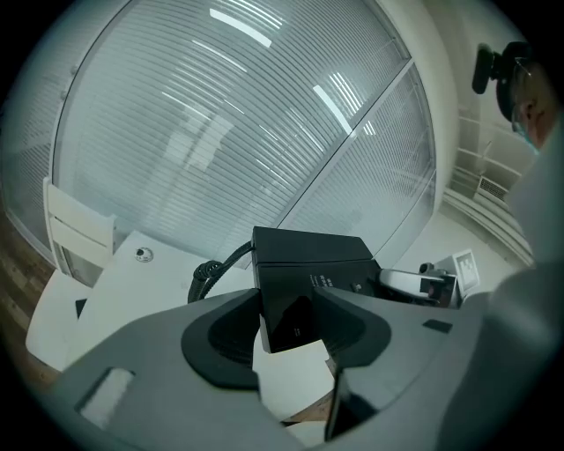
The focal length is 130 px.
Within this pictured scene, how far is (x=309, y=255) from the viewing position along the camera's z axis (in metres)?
0.12

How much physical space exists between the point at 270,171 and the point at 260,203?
0.14 meters

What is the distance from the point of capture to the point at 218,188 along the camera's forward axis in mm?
448

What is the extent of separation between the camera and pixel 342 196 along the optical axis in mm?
648

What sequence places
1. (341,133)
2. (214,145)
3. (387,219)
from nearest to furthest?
1. (214,145)
2. (341,133)
3. (387,219)

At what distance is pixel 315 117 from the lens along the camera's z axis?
16.26 inches

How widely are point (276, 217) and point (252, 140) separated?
0.33 metres

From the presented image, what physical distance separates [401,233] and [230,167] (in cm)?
177.0

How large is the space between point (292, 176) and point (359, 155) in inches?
14.45

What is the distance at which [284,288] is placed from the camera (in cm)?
9.8

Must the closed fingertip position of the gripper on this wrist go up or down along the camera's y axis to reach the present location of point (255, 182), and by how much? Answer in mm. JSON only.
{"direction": "up", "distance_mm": 214}

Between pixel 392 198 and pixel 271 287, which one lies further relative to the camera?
pixel 392 198

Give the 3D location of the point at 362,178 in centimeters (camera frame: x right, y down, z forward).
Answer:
(42.5, -25.1, 62.9)

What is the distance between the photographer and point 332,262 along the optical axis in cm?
11.9

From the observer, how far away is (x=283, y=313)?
0.285 ft

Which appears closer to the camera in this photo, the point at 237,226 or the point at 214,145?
the point at 214,145

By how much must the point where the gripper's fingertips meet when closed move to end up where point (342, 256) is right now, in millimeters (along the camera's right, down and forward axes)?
(52, -21, 16)

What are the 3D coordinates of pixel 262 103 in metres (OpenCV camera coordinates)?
(-0.068, -0.398, 0.342)

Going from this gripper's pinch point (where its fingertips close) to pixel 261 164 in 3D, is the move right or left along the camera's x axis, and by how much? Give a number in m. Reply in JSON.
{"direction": "left", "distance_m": 0.087}

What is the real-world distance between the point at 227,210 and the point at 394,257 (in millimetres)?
2178

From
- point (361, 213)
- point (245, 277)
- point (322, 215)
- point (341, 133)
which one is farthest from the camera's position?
point (361, 213)

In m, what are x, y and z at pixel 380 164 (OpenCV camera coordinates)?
(0.552, -0.347, 0.619)

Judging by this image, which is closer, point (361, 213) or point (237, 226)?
point (237, 226)

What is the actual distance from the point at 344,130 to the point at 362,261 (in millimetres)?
583

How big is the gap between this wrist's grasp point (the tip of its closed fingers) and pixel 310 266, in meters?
0.02

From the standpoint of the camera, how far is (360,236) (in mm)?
903

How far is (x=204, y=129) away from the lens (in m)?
0.33
